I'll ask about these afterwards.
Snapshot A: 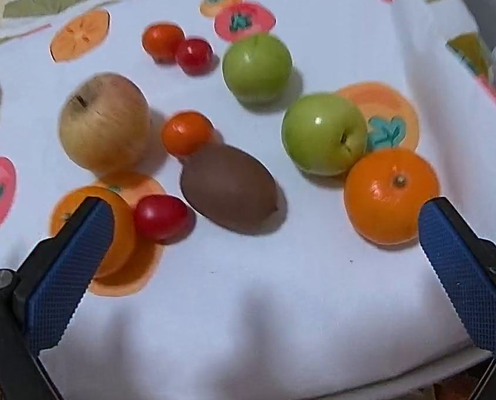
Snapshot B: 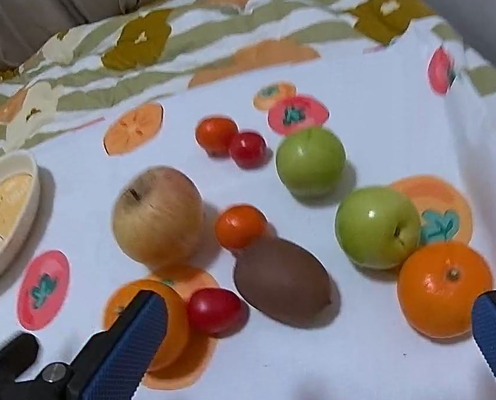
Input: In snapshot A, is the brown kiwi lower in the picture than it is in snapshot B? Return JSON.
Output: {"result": "no"}
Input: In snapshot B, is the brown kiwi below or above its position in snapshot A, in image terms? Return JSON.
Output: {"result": "below"}
